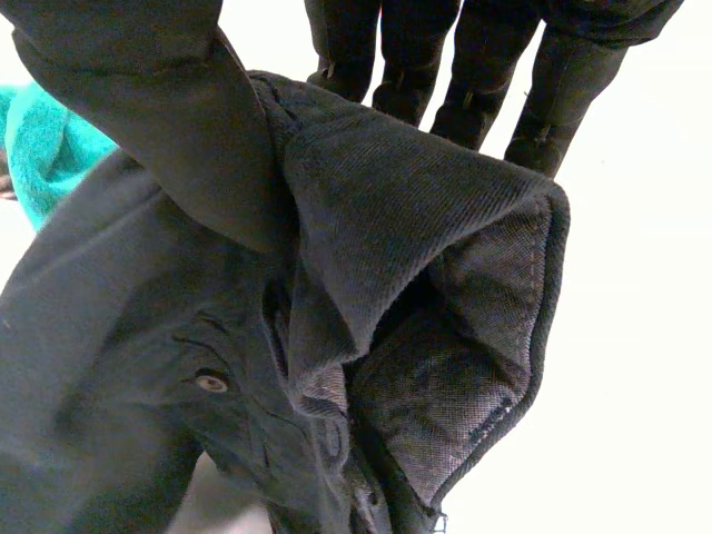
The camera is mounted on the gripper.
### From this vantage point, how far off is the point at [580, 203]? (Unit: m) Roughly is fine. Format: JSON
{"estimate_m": 0.63}

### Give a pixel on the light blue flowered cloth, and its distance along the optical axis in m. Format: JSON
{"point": null, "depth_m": null}

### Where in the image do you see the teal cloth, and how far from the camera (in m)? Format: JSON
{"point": [43, 155], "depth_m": 0.50}

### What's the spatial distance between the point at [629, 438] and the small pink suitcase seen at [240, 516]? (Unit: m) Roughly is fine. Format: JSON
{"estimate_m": null}

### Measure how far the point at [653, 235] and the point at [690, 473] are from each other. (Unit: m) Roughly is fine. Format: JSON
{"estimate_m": 0.35}

